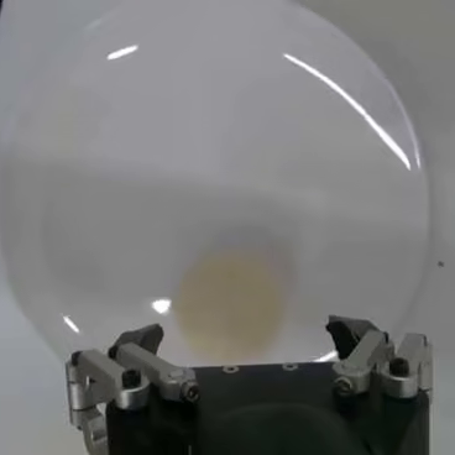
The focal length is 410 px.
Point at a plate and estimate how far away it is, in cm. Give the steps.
Pixel: (214, 183)
Edge pixels: (0, 182), (425, 182)
Apparent size = 425 - 0 = 425 px
Actual size ≈ 32.0 cm
Depth = focal length * actual size / apparent size = 410 * 32.0 / 425 = 30.9 cm
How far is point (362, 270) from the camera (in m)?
0.315
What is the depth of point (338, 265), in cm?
31.5
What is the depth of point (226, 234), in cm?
31.2
